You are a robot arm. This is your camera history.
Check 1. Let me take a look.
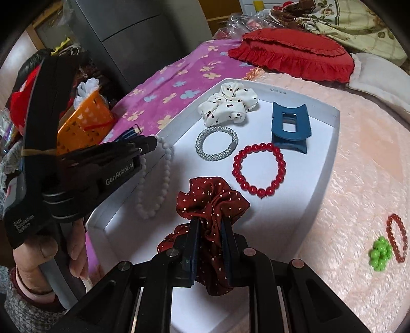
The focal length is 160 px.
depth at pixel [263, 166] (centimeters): 17.0
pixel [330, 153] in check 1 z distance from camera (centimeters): 14.9
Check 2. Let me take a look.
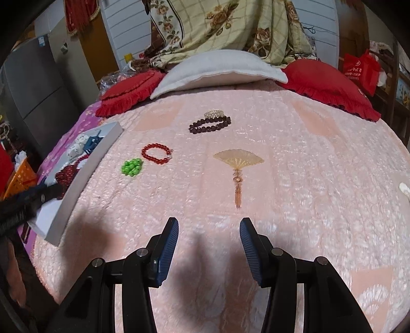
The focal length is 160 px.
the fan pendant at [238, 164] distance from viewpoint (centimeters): 22.7
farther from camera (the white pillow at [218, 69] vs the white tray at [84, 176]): white pillow
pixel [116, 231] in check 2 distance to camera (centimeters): 18.8
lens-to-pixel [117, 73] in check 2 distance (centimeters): 76.9
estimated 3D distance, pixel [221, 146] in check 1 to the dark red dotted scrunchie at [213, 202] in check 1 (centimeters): 10.5
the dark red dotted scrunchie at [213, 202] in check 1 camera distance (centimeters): 12.0
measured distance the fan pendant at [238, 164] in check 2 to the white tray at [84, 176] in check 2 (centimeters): 30.1
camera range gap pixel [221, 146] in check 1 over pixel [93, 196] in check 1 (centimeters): 13.1
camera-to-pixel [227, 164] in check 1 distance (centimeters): 18.7
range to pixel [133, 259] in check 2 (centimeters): 6.7
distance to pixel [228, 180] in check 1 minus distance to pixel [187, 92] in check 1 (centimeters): -14.6
